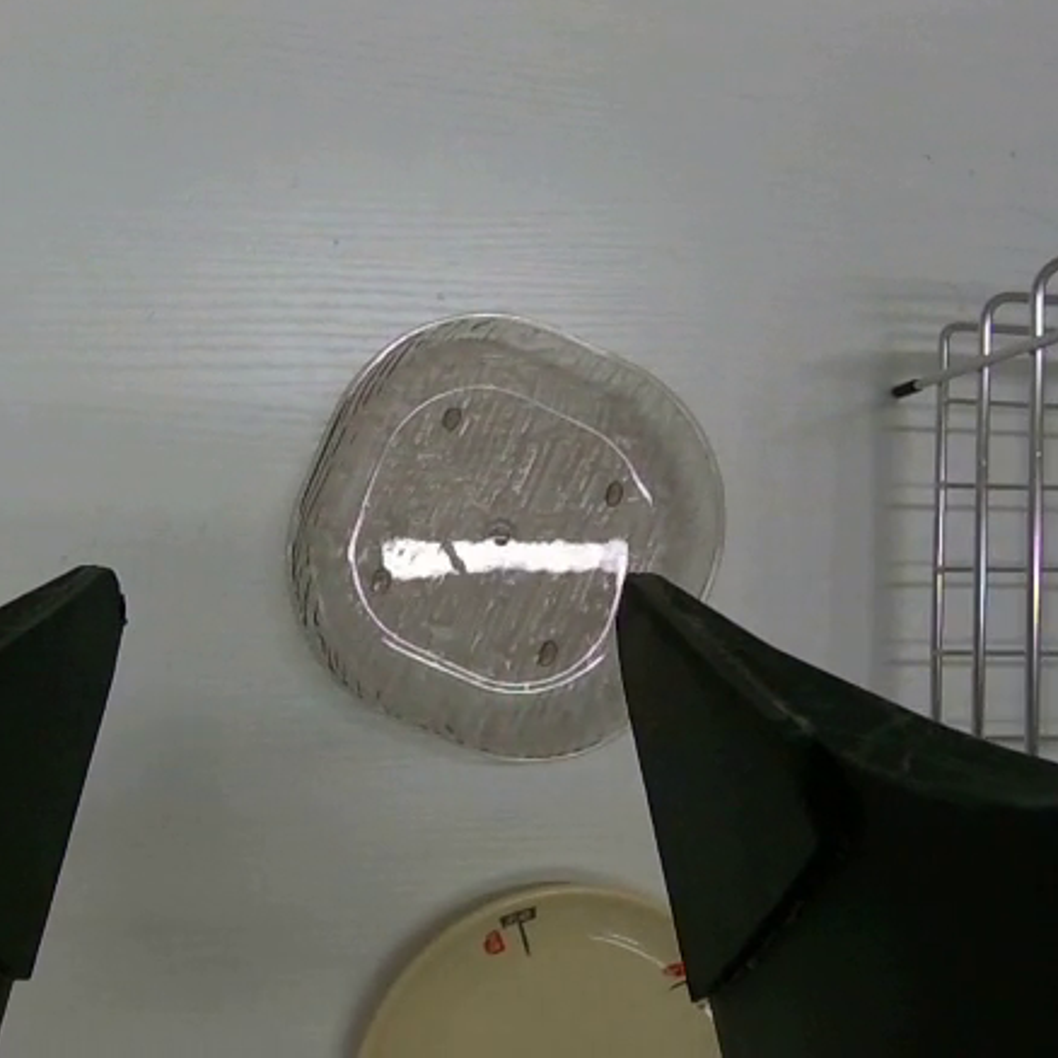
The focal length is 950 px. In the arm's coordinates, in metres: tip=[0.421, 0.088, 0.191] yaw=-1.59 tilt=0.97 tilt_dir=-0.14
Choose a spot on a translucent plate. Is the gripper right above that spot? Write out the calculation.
Translucent plate: at (503, 467)
Spot straight below the gripper: (297, 573)
Gap right in the image ≈ 0.073 m
Gap up in the image ≈ 0.038 m
Image right, in the arm's axes = (cos(yaw), sin(yaw)) = (cos(-1.59), sin(-1.59)) = (-0.019, -1.000)
Image up, in the arm's axes = (-sin(yaw), cos(yaw)) = (1.000, -0.019)
Move = gap right · image right + gap up · image up = 0.073 · (-0.019, -1.000) + 0.038 · (1.000, -0.019) = (0.037, -0.074) m
New position = tip + move = (0.421, 0.088) + (0.037, -0.074) = (0.458, 0.014) m
Distance to move = √(0.037² + (-0.074)²) = 0.083 m
Lined up (within 0.02 m)? 0.083 ≥ 0.02, so no
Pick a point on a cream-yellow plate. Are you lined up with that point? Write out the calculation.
Cream-yellow plate: at (556, 972)
Spot straight below the gripper: (297, 573)
Gap right in the image ≈ 0.093 m
Gap up in the image ≈ -0.141 m
Image right, in the arm's axes = (cos(yaw), sin(yaw)) = (cos(-1.59), sin(-1.59)) = (-0.019, -1.000)
Image up, in the arm's axes = (-sin(yaw), cos(yaw)) = (1.000, -0.019)
Move = gap right · image right + gap up · image up = 0.093 · (-0.019, -1.000) + (-0.141) · (1.000, -0.019) = (-0.143, -0.090) m
New position = tip + move = (0.421, 0.088) + (-0.143, -0.090) = (0.278, -0.002) m
Distance to move = √((-0.143)² + (-0.090)²) = 0.169 m
Lined up (within 0.02 m)? 0.169 ≥ 0.02, so no
